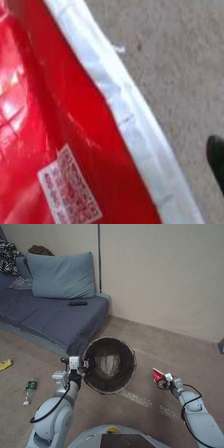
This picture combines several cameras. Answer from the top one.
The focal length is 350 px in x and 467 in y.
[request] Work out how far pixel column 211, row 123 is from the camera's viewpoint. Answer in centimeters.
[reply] It's about 21.6 centimeters away.
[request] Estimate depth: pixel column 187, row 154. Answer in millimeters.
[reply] 202 millimeters, roughly.
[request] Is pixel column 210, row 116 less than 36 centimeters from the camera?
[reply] yes
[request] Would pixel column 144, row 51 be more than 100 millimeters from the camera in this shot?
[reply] yes
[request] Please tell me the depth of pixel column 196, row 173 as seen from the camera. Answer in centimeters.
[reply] I'd estimate 20.2 centimeters.
